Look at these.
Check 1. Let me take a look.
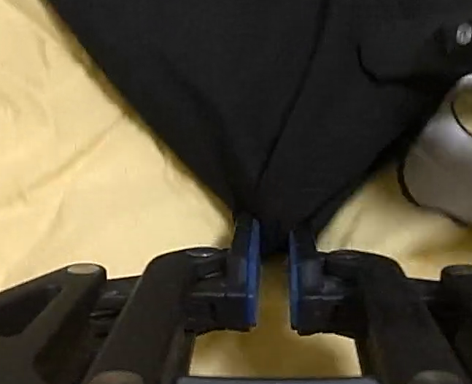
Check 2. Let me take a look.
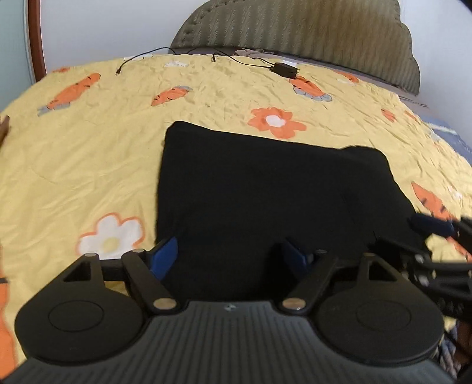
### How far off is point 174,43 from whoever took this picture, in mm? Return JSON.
{"answer_mm": 900}

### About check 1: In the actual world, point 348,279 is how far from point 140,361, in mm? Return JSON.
{"answer_mm": 52}

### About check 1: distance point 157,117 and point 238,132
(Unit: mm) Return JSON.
{"answer_mm": 32}

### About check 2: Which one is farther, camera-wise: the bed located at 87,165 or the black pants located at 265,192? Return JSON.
{"answer": "bed"}

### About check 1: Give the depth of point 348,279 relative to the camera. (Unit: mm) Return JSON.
{"answer_mm": 109}

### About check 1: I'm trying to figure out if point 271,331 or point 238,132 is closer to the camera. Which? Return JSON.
{"answer": "point 271,331"}

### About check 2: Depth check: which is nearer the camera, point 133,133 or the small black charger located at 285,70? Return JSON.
{"answer": "point 133,133"}

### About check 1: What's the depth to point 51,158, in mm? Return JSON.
{"answer_mm": 192}

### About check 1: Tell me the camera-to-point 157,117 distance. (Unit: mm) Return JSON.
{"answer_mm": 195}

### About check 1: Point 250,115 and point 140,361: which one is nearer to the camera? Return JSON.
{"answer": "point 140,361"}

